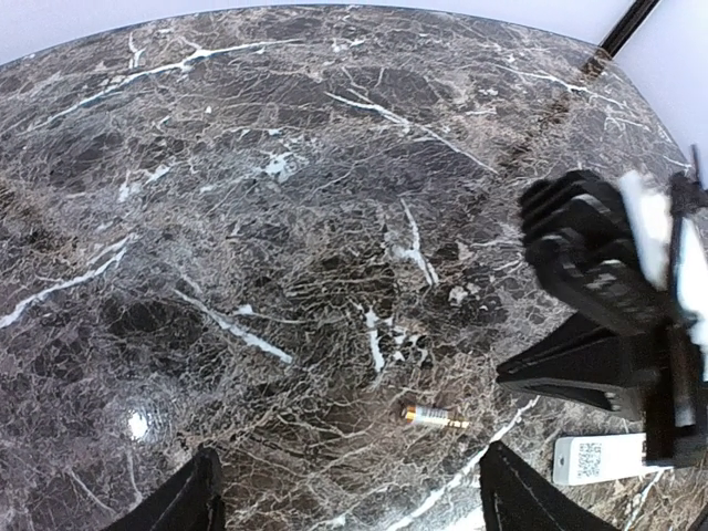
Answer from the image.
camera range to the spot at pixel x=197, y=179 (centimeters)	25
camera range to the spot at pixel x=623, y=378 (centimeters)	11
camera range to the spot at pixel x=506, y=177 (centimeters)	32
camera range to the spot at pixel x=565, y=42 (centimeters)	51
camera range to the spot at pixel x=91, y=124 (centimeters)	26
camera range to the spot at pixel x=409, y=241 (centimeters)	27
